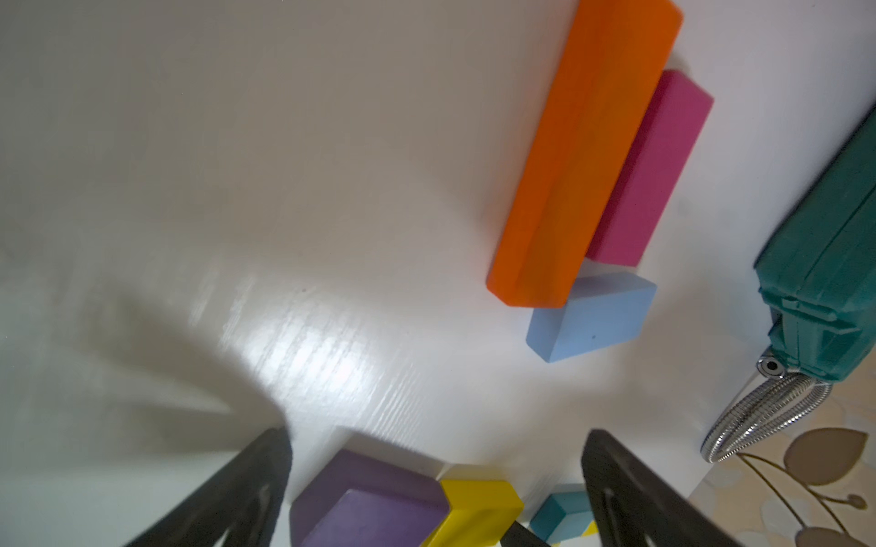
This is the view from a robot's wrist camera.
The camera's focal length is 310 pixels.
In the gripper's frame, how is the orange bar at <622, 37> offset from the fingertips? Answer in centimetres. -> 4.8 centimetres to the right / 10.4 centimetres up / 3.5 centimetres forward
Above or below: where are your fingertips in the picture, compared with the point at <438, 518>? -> Above
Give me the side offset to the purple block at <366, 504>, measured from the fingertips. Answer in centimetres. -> 2.5 centimetres to the left
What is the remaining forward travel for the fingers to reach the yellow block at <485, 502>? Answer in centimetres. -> 2.5 centimetres
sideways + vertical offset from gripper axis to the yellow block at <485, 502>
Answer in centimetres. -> 2.4 centimetres to the right / 7.5 centimetres down
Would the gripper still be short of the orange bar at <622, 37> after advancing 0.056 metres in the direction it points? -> No
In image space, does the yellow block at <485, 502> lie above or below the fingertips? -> Below
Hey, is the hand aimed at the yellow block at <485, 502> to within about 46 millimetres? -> No
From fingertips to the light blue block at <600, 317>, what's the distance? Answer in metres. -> 0.083 metres
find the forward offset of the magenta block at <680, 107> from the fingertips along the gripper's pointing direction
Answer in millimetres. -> 50 millimetres
